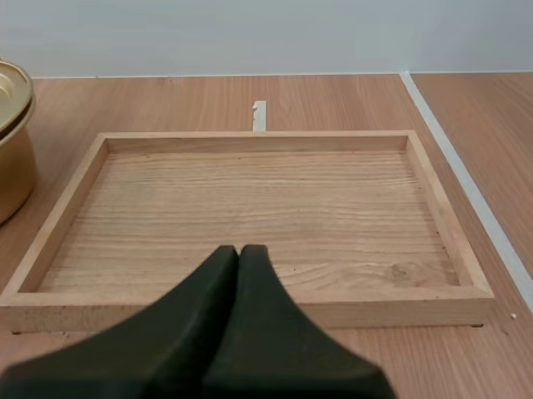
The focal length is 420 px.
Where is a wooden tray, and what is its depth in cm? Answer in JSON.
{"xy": [349, 209], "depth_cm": 29.4}
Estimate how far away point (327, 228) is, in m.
0.28
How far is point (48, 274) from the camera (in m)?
0.25
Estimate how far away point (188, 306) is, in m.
0.08
